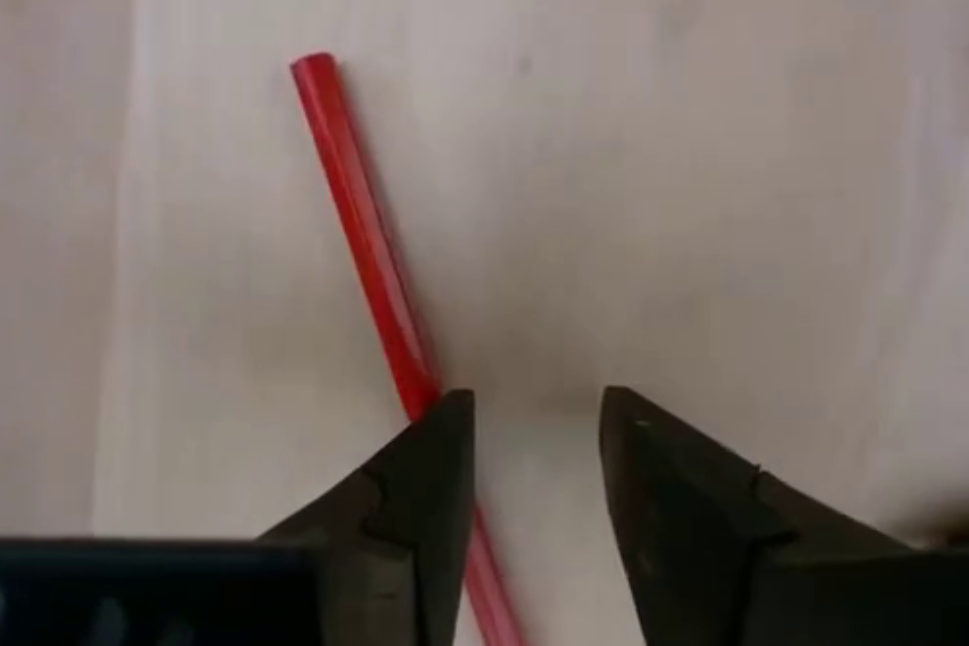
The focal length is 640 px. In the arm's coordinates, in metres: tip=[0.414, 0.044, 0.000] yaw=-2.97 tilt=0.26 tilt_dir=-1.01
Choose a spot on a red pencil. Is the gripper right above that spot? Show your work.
Red pencil: at (363, 216)
Spot straight below the gripper: (534, 414)
Error right in the image ~ -0.030 m
Error up in the image ~ 0.035 m
Image right, in the arm's axes = (cos(yaw), sin(yaw)) = (cos(-2.97), sin(-2.97)) = (-0.985, -0.171)
Image up, in the arm's axes = (-sin(yaw), cos(yaw)) = (0.171, -0.985)
Move = error right * image right + error up * image up = -0.030 * (-0.985, -0.171) + 0.035 * (0.171, -0.985) = (0.036, -0.029) m
Goal = tip + move = (0.414, 0.044) + (0.036, -0.029) = (0.450, 0.015) m
Length of the move = sqrt(0.036**2 + (-0.029)**2) = 0.046 m
Lined up (within 0.02 m)? 0.046 >= 0.02, so no
